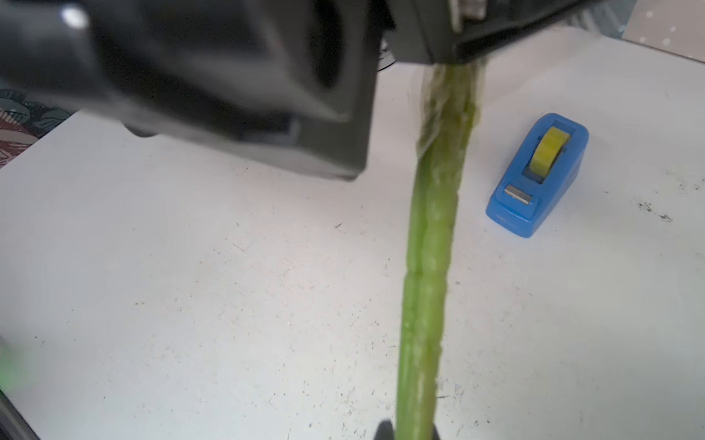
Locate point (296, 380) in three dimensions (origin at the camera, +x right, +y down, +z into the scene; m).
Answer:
(-0.046, 0.130, 0.333)

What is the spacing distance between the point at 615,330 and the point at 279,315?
0.304m

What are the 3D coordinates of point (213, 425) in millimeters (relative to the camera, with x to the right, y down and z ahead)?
(-112, 160, 329)

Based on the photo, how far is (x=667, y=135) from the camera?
0.381 meters

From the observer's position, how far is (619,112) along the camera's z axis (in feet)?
1.342

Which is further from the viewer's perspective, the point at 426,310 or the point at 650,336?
the point at 650,336

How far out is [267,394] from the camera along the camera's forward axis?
332mm

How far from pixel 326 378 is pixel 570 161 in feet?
0.966

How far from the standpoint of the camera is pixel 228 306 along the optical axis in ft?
1.255

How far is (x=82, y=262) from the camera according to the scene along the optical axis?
0.446m

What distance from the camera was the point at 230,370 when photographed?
0.350 m

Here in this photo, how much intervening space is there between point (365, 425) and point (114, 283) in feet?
0.970

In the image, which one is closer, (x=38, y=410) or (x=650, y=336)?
(x=650, y=336)

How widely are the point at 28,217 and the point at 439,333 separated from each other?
58.1cm

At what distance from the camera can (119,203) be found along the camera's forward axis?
481mm

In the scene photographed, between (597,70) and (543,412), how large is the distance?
0.405 meters

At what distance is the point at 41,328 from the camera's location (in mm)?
413

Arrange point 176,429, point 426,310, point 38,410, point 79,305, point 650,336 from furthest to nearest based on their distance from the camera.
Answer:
point 79,305 > point 38,410 > point 176,429 > point 650,336 > point 426,310

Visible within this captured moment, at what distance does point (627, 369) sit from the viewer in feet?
0.911

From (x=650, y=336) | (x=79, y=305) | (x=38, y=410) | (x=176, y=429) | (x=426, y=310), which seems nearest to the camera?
(x=426, y=310)

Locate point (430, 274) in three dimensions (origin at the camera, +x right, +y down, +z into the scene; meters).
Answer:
(0.015, 0.009, 0.068)
